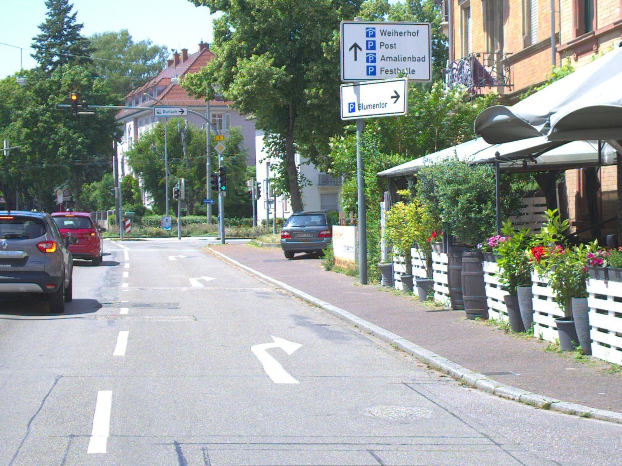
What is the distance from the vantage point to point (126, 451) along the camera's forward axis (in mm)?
8472

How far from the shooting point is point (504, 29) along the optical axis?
106 ft

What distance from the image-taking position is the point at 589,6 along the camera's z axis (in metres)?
25.4

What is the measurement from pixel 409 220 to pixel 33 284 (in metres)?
7.07

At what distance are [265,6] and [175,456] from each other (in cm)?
4327

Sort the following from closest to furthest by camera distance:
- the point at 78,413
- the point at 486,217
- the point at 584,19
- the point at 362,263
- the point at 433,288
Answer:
1. the point at 78,413
2. the point at 486,217
3. the point at 433,288
4. the point at 584,19
5. the point at 362,263

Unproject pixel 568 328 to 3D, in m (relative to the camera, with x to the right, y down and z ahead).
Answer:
(2.90, 1.07, 14.97)

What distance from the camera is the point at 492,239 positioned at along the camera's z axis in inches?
710

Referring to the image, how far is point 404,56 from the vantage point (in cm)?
2666

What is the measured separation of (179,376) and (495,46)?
21672 millimetres

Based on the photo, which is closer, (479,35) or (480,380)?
(480,380)

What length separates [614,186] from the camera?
949 inches

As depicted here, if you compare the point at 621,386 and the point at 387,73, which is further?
the point at 387,73

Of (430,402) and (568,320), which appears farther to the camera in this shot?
(568,320)

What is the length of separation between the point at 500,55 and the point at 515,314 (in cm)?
1613

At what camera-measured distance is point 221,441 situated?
894cm

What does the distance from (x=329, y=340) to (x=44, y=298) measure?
5.97 meters

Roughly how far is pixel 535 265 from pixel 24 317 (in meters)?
7.76

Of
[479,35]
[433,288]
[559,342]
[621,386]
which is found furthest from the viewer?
[479,35]

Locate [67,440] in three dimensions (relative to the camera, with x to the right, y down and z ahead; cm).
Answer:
(-161, 136, 883)

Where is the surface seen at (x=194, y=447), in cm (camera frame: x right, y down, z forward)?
(-76, 139, 869)

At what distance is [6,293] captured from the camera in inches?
787

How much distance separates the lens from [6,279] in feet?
64.8
